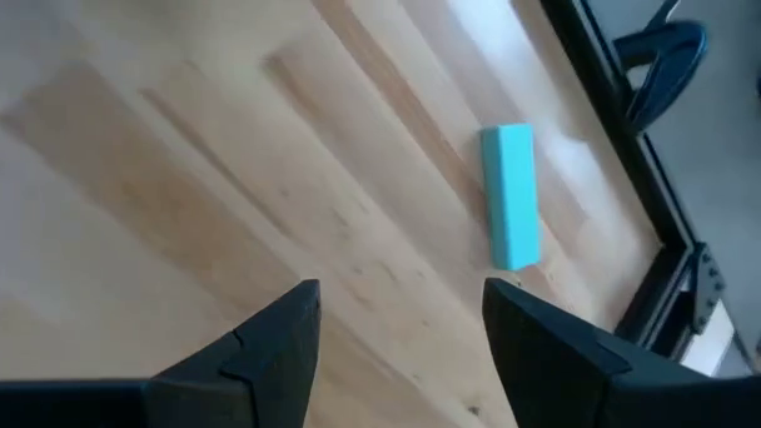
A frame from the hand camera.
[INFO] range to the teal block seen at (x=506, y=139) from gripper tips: 173 mm
